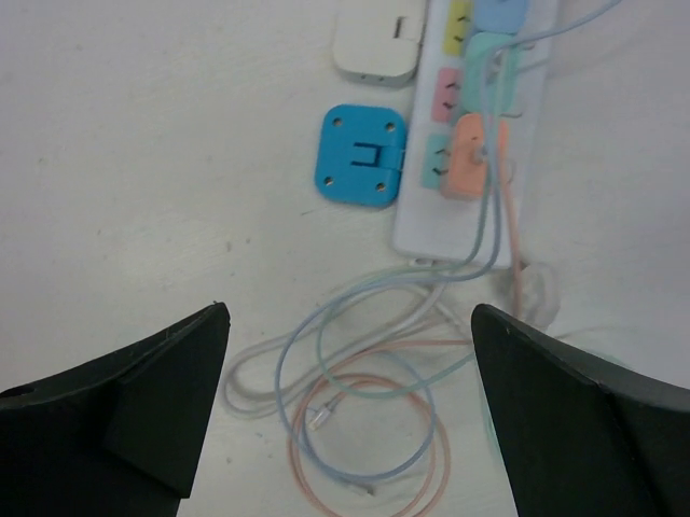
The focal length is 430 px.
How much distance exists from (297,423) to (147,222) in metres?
0.19

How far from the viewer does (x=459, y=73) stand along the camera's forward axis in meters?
0.27

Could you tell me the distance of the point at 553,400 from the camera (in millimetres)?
90

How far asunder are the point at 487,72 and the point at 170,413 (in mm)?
214

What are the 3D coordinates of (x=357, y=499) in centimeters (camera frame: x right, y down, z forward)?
(0.3, 17.3, 31.1)

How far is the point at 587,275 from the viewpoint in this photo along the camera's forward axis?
0.29 m

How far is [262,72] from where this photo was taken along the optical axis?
0.988 ft

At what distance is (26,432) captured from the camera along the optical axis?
0.194ft

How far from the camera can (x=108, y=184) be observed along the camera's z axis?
31.4cm

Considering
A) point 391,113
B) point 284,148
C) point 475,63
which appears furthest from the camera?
point 284,148

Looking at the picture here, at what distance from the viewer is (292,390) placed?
1.018ft

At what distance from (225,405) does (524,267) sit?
0.24 m

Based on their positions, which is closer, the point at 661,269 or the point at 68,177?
the point at 661,269

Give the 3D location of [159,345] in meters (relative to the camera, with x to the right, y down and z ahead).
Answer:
(-0.048, 0.020, 0.104)

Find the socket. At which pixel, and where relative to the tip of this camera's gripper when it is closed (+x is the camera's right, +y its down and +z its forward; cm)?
[426,221], offset (5.0, -4.7, 13.5)

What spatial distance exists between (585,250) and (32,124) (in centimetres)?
41.4

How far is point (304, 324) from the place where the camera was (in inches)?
12.10

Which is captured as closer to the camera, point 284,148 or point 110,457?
point 110,457

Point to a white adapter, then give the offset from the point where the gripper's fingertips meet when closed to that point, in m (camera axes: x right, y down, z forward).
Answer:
(375, 43), offset (0.017, -0.171, 0.142)

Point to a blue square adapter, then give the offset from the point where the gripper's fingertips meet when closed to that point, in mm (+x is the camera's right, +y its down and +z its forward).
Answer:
(361, 156), offset (7, -89, 130)
